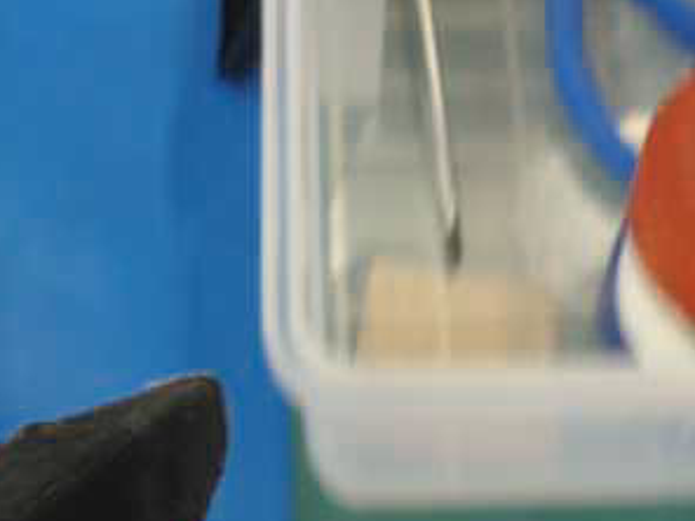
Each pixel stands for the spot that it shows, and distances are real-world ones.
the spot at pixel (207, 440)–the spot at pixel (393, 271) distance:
0.243 m
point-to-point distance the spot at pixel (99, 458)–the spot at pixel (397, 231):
0.279 m
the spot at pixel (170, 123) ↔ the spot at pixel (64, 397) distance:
0.086 m
